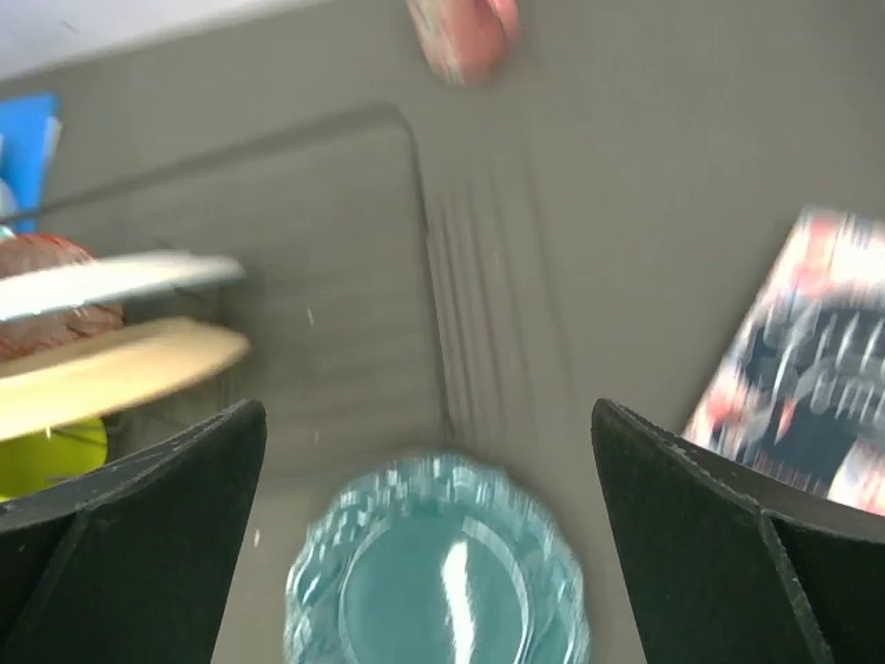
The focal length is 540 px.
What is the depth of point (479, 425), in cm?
40.6
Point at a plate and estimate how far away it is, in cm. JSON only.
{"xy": [432, 563], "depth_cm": 37.6}
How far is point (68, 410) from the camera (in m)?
0.290
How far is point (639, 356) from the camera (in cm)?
39.3
